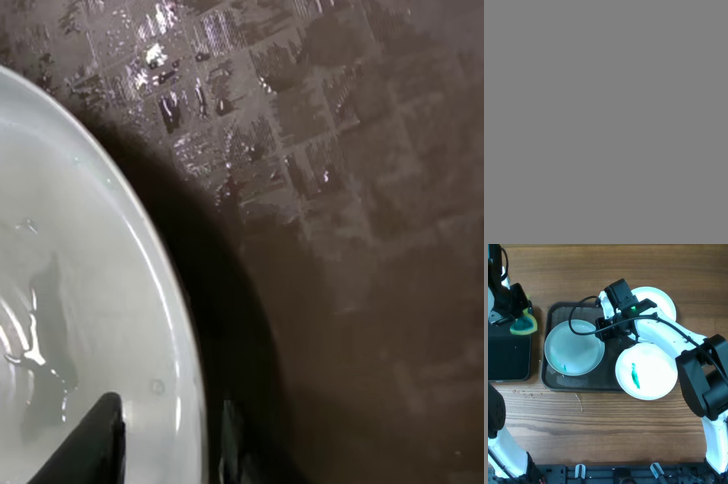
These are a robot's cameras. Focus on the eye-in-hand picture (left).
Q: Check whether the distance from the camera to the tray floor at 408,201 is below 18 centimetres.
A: yes
